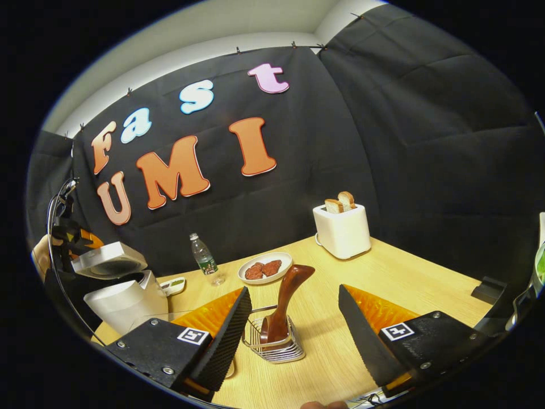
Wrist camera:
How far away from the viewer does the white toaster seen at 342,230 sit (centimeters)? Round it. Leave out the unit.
46

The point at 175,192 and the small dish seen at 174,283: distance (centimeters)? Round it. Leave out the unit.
46

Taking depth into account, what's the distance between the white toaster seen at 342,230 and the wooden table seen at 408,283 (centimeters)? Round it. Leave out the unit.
24

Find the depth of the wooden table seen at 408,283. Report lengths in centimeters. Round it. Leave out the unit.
28

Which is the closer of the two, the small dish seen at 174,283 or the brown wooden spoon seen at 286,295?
brown wooden spoon

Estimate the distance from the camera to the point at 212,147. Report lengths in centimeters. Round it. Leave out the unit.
74

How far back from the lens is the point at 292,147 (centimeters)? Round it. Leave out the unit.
77

